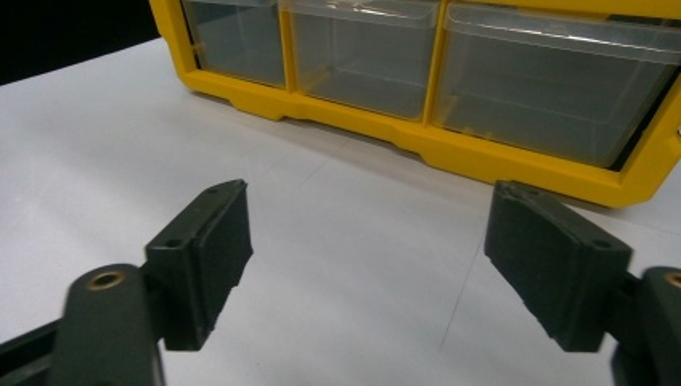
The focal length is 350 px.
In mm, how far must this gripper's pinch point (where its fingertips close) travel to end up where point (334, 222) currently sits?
104

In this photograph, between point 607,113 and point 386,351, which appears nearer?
point 386,351

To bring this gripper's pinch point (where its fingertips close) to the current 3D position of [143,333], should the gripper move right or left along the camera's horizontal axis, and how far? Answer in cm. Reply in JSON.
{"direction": "left", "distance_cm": 3.8}

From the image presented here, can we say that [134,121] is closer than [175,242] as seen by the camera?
No

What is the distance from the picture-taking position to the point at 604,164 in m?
0.206

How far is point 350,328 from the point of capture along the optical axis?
161 millimetres

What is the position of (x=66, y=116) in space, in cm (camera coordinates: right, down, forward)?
(-25.7, -7.1, 32.5)

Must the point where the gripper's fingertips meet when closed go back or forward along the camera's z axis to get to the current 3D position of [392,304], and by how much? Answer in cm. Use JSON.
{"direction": "forward", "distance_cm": 5.8}

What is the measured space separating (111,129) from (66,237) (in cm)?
13.7

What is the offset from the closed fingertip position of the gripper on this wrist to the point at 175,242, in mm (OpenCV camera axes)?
(-42, 3, -43)

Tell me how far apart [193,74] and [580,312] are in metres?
0.362

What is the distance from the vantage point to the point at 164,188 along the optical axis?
24.2 centimetres

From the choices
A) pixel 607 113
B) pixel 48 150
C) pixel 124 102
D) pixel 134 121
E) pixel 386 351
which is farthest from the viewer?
pixel 124 102

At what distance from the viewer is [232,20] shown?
29.2cm

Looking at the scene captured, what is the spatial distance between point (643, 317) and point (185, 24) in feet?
1.223

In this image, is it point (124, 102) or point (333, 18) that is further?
point (124, 102)

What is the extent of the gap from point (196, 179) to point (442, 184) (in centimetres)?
17.4

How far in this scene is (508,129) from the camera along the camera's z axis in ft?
0.737

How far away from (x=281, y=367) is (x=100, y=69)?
444 mm

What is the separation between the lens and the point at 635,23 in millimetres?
164

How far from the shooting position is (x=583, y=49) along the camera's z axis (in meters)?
0.174

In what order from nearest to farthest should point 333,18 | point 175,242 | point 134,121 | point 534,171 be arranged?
1. point 175,242
2. point 534,171
3. point 333,18
4. point 134,121

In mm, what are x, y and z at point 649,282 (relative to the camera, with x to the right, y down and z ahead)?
(55, 16, 62)

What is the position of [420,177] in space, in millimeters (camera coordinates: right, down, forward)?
(57, -11, 249)

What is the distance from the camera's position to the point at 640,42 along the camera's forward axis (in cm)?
16.3

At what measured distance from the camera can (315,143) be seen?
28.5 cm

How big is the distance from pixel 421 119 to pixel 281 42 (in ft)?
0.411
